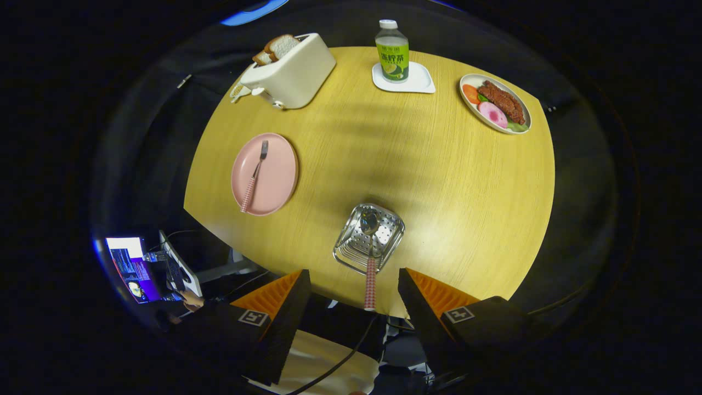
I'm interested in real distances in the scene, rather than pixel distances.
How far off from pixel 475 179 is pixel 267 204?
0.441 m

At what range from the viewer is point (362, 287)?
344 millimetres

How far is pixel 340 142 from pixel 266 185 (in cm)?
20.2

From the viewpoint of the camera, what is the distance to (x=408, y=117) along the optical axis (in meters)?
0.316

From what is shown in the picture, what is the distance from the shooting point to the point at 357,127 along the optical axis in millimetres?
338

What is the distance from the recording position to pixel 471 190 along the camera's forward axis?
0.942ft

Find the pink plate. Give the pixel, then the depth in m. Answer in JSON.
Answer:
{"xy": [277, 175], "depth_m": 0.372}

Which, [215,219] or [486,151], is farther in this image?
[215,219]

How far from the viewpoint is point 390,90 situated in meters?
0.315

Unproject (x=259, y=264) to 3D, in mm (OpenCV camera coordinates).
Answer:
(-256, 181, 407)

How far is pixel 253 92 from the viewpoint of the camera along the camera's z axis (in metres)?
0.257

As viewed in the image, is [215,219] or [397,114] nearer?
[397,114]

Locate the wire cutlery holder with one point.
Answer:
(368, 238)

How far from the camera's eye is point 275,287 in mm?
107

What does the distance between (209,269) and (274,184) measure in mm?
1239

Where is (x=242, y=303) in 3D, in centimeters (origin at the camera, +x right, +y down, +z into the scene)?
(-7.1, 7.1, 8.0)

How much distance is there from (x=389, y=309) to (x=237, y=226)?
1.489ft

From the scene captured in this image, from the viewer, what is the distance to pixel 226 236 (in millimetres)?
430

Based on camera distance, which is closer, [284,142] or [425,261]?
[425,261]
